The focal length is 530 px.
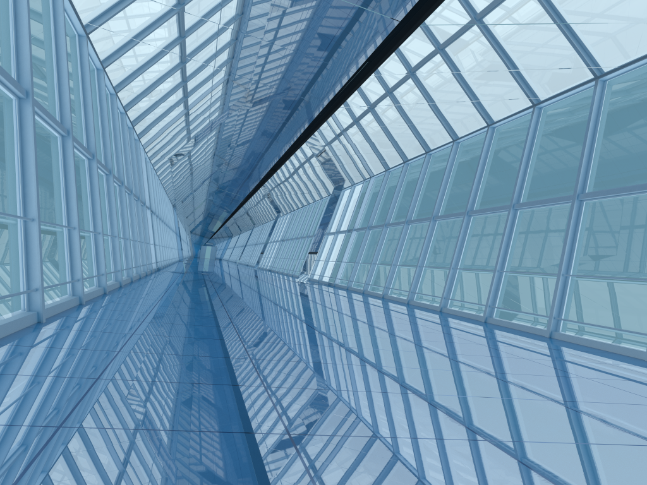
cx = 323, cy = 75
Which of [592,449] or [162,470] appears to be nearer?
[162,470]

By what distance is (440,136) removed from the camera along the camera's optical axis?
14506mm

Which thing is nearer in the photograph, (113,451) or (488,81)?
(113,451)

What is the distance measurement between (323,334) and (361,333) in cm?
69

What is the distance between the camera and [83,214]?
18030mm

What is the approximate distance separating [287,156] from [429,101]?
6666 millimetres

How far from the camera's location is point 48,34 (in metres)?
28.7

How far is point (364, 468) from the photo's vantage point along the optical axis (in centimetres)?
215

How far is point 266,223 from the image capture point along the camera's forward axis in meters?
57.4

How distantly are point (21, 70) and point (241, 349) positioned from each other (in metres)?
3.75

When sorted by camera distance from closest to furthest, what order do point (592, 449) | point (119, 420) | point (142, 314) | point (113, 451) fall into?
point (113, 451) < point (119, 420) < point (592, 449) < point (142, 314)

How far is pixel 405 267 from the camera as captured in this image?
106ft

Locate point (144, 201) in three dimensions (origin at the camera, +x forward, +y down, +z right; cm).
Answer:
(1878, 442, -629)

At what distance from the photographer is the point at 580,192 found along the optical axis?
30.1ft

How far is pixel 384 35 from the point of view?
6.78 metres

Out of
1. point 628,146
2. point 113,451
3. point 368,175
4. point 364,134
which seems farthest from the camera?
point 628,146

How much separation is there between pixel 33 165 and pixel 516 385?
496cm

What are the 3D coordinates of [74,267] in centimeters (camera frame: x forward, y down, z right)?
(714, 256, -333)

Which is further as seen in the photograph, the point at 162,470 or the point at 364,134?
the point at 364,134

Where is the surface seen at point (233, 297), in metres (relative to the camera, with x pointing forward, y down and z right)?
(10.66, 4.41, -1.79)

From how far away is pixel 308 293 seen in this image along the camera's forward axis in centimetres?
1447

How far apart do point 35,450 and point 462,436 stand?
1.97 meters

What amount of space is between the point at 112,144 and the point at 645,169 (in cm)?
4096
